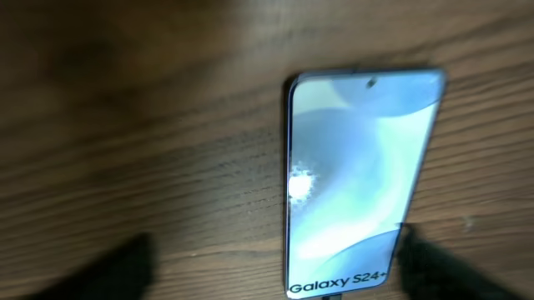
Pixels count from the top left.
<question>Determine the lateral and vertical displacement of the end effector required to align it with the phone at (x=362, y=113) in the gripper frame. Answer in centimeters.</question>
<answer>4.4 cm right / 3.3 cm up</answer>
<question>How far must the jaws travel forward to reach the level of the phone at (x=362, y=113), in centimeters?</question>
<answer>4.9 cm</answer>
